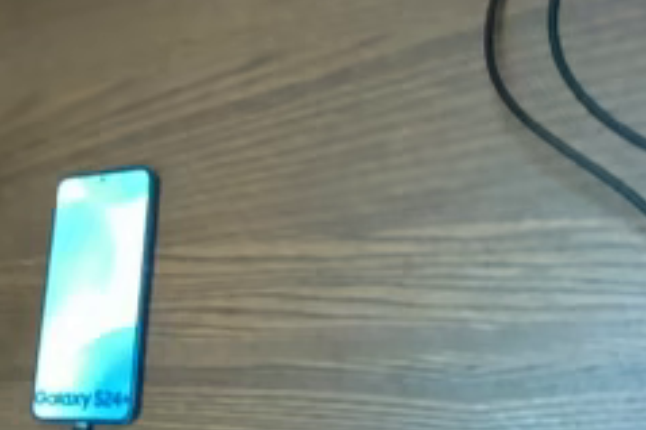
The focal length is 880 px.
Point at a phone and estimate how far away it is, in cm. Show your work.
Position in the image: (106, 204)
Edges: (84, 421), (107, 171)
Apparent size = sqrt((107 - 84)^2 + (421 - 171)^2) = 251 px
Real size ≈ 15.8 cm
Distance = focal length * real size / apparent size = 880 * 15.8 / 251 = 55.4 cm
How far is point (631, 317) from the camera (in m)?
0.409
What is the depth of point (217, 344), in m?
0.504
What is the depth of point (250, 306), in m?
0.502
